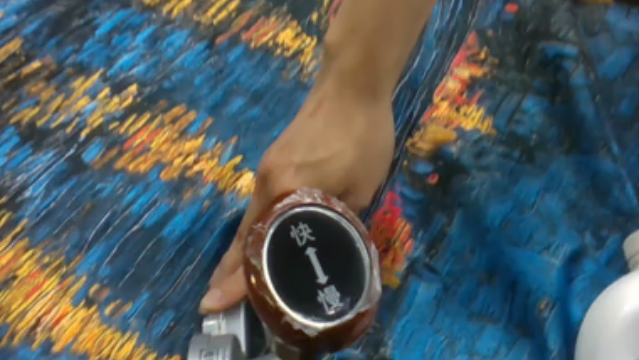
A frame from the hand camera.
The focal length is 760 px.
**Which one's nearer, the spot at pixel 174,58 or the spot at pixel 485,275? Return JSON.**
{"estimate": "spot at pixel 485,275"}

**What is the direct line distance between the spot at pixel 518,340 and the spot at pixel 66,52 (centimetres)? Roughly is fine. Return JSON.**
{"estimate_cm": 42}

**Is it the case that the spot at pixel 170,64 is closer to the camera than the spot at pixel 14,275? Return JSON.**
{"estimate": false}

